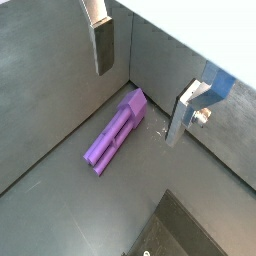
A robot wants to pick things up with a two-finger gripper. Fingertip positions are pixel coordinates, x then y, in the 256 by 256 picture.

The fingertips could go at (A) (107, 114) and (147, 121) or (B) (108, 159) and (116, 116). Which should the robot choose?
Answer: A

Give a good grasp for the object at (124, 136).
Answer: [[105, 122], [127, 143]]

